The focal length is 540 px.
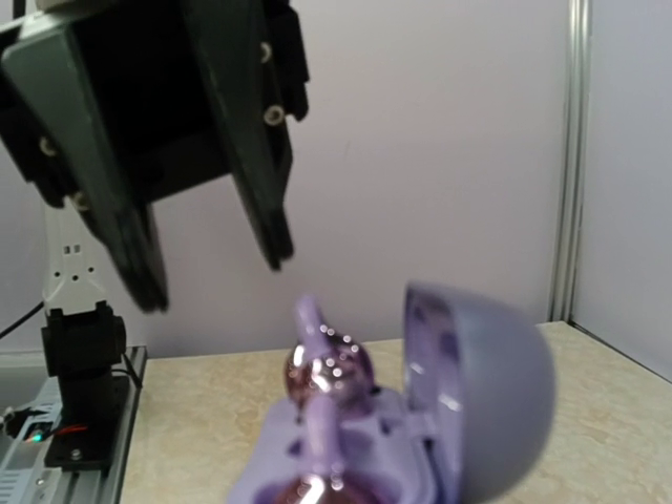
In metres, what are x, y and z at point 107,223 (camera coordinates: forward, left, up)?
(0.106, 0.046, 0.006)

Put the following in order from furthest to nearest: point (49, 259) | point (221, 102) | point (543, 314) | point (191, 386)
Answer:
1. point (543, 314)
2. point (191, 386)
3. point (49, 259)
4. point (221, 102)

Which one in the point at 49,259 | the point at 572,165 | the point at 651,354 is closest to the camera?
the point at 49,259

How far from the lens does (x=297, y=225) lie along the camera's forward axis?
0.818m

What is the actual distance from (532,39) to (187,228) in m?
0.645

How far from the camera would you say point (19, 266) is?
2.396 ft

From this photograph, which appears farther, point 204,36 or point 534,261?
point 534,261

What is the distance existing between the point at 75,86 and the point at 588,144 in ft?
3.024

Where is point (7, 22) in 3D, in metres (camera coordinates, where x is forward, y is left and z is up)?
(0.654, 0.456, 0.324)

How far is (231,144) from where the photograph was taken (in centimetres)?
11.2

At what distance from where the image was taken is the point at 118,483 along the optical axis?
0.478m

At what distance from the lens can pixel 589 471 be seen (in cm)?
48.9

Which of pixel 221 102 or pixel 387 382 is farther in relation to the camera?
pixel 387 382

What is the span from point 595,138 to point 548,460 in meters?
0.577

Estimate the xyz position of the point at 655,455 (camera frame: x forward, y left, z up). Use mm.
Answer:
(506, -352, -220)

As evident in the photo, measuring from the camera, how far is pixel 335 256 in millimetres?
844

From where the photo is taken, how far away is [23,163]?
0.163 m

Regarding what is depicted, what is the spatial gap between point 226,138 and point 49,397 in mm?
652

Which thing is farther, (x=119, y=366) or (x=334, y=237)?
(x=334, y=237)

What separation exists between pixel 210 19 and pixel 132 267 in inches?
2.57

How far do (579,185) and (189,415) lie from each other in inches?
29.15

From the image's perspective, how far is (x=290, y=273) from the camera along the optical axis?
83.2 cm

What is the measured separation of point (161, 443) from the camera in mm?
548
